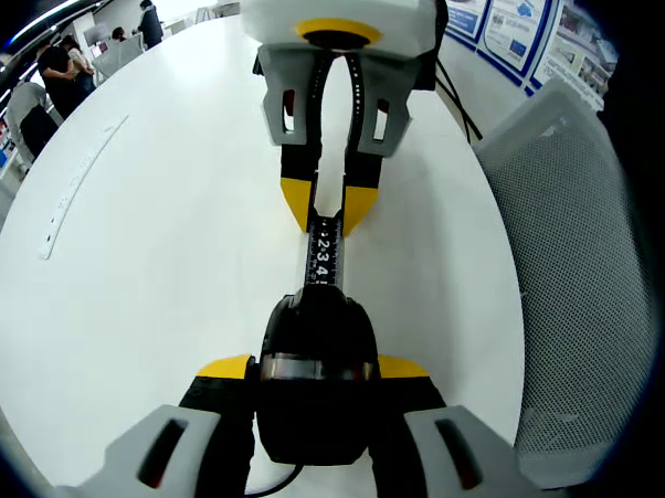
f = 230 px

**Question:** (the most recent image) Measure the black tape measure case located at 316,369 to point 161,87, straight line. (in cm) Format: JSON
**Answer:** {"answer_cm": 54.8}

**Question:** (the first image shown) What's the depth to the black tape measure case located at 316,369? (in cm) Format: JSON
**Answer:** {"answer_cm": 6.8}

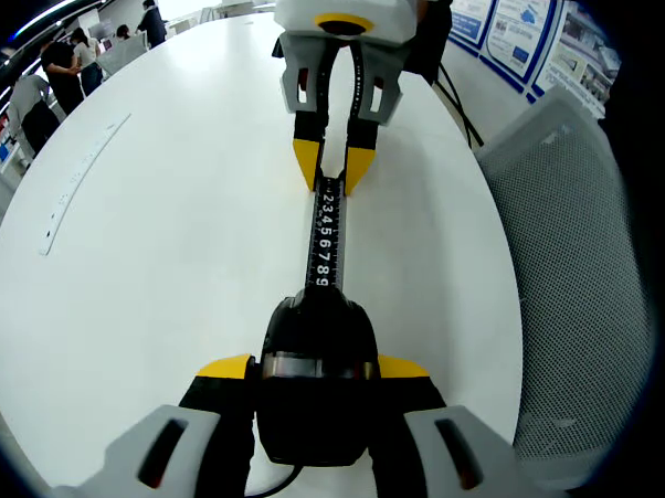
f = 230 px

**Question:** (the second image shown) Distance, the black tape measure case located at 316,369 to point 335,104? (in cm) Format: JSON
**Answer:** {"answer_cm": 30.8}

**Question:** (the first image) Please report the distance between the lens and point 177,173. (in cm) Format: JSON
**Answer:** {"answer_cm": 19.1}

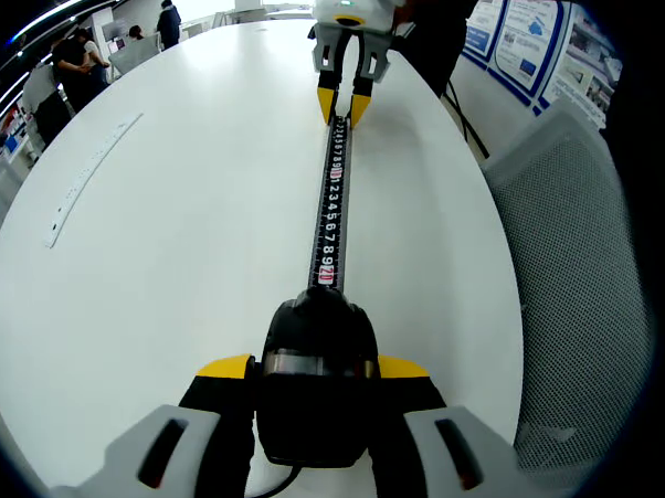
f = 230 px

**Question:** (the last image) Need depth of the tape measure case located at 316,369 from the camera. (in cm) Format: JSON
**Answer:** {"answer_cm": 6.4}

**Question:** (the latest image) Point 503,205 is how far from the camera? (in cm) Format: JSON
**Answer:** {"answer_cm": 24.4}

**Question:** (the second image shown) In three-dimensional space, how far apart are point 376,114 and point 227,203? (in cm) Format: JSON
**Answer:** {"answer_cm": 13.8}

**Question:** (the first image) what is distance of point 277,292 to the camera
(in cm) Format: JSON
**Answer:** {"answer_cm": 15.5}

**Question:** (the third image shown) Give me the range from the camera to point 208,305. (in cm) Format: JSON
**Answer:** {"answer_cm": 14.5}

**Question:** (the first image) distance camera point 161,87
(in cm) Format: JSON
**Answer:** {"answer_cm": 29.0}

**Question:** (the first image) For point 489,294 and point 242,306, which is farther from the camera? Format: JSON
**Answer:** {"answer": "point 489,294"}

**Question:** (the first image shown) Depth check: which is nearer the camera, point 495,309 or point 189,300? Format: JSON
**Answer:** {"answer": "point 189,300"}

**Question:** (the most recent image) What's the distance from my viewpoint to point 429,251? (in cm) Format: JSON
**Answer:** {"answer_cm": 18.9}

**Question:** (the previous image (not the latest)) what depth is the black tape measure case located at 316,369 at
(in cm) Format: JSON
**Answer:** {"answer_cm": 6.6}

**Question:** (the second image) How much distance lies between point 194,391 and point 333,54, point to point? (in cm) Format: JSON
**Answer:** {"answer_cm": 20.4}

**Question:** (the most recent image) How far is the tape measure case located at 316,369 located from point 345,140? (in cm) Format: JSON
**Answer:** {"answer_cm": 22.6}

